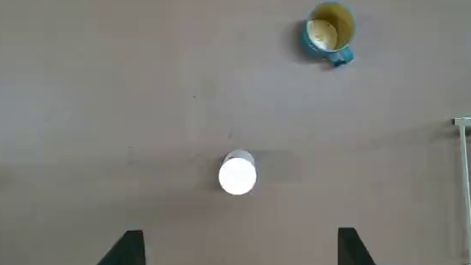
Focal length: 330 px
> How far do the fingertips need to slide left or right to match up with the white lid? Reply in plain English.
31 millimeters to the left.
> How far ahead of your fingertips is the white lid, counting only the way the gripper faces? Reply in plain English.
I'd say 346 millimeters.
